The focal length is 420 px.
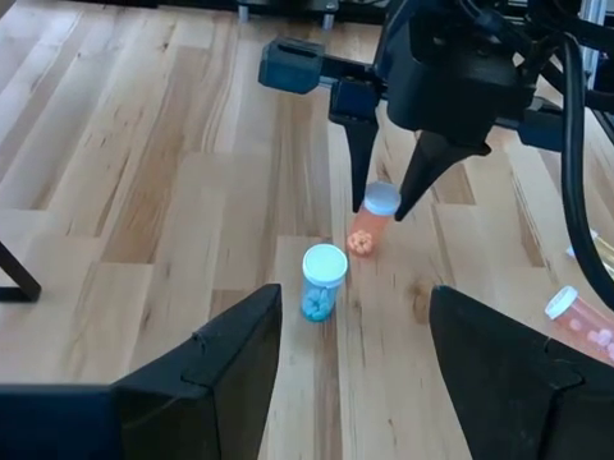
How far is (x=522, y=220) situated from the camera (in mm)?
354

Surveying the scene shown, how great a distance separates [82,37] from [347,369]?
1.479 ft

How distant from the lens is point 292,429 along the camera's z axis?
242 mm

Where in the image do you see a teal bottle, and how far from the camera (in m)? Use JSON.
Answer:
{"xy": [322, 281], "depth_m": 0.237}

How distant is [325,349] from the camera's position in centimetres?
27.2

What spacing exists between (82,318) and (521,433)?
0.902 feet

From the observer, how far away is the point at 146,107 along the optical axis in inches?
15.78

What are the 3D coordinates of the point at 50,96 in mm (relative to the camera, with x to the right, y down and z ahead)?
(-242, -126, 401)

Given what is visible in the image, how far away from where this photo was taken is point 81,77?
0.42 m

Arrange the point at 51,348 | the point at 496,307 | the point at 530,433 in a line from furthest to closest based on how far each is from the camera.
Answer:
the point at 496,307, the point at 51,348, the point at 530,433

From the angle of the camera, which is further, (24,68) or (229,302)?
(24,68)

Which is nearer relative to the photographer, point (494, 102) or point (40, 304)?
point (494, 102)

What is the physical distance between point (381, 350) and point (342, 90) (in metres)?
0.17

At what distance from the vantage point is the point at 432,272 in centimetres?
31.5

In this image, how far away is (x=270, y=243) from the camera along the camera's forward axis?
0.32 metres

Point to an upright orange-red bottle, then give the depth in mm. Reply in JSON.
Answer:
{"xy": [370, 229], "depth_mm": 296}

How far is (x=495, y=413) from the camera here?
0.07 meters

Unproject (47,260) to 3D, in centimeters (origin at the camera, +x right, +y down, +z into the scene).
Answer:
(-18.1, 2.1, 29.6)

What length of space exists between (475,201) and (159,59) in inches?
13.99
